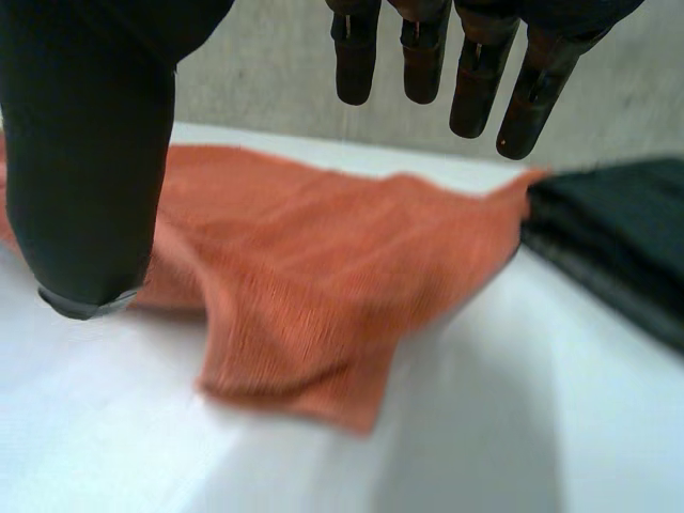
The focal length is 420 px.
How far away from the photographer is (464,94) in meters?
0.15

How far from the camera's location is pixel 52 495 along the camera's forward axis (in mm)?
148

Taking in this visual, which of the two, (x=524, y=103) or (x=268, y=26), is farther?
(x=268, y=26)

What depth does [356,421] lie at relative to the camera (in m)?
0.18

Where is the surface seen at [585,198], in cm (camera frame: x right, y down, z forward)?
(17.8, -4.0, 30.2)

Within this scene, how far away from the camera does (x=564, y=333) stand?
250 millimetres

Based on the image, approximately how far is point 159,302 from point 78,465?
3.97 inches

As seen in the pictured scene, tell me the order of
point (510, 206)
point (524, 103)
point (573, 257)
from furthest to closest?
point (510, 206) → point (573, 257) → point (524, 103)

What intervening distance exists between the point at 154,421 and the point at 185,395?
0.02 m

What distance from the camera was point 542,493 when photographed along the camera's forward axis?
0.16m

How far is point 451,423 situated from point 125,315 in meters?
0.19

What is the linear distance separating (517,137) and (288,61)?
2.171 feet

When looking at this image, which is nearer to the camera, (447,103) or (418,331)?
(418,331)

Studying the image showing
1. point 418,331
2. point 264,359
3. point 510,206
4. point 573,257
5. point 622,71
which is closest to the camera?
point 264,359

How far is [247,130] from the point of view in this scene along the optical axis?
0.81 meters

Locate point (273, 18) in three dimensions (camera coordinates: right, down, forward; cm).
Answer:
(-11.1, -39.7, 70.9)

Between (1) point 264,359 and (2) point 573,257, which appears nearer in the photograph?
(1) point 264,359

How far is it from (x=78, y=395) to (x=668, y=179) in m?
0.43

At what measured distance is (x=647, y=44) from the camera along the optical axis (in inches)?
20.88

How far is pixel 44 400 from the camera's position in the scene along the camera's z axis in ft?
0.61

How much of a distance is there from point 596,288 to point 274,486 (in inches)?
9.76

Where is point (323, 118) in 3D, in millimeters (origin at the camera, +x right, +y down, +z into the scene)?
(-27, -239, 745)

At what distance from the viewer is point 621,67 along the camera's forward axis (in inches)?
21.65
